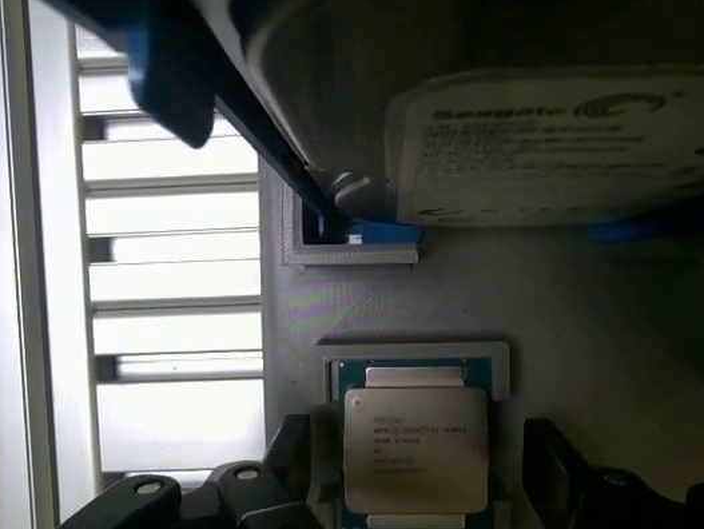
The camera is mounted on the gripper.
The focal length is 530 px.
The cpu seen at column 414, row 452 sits 15.0 cm from the camera.
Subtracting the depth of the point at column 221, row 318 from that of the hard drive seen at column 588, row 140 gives -11.4 cm.
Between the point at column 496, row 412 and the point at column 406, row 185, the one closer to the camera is the point at column 406, row 185.
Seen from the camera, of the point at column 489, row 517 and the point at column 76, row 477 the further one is the point at column 76, row 477.
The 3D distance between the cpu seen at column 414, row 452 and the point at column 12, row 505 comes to 13.9 cm.
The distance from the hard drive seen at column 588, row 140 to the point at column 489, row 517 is 12.7 cm.
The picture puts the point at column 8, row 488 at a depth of 17.8 cm.
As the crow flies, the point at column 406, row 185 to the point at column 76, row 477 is 16.2 cm.
